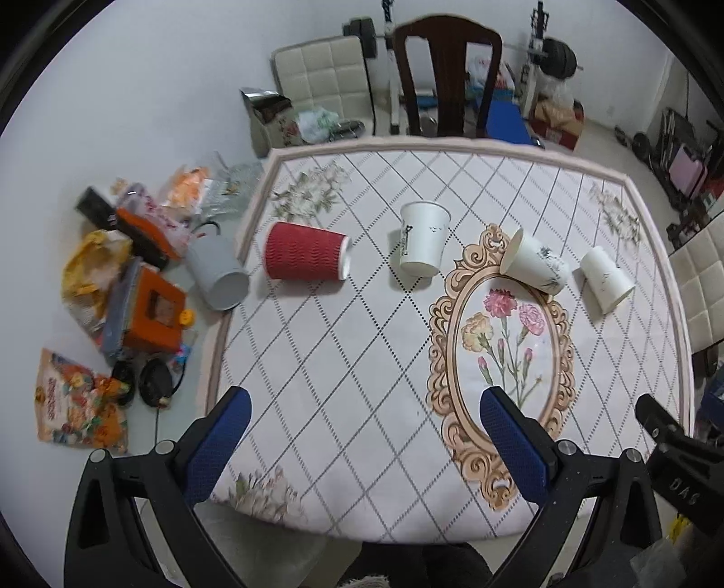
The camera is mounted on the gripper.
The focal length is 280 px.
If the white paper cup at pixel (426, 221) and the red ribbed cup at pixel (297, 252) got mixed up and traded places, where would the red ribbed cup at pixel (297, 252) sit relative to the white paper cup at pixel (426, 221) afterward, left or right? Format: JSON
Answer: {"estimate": "right"}
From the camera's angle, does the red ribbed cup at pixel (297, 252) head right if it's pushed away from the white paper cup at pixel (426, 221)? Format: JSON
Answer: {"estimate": "no"}
